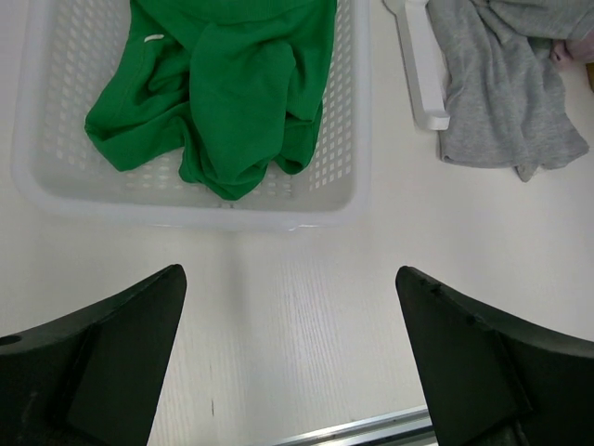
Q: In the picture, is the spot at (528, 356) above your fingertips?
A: no
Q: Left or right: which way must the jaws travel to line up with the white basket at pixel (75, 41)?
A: left
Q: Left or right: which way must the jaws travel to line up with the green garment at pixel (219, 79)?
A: left
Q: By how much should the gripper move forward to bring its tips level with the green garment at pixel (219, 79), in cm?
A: 21.6
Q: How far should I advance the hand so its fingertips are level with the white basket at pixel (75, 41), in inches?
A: 9.0
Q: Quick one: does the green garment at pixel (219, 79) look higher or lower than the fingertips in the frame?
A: higher
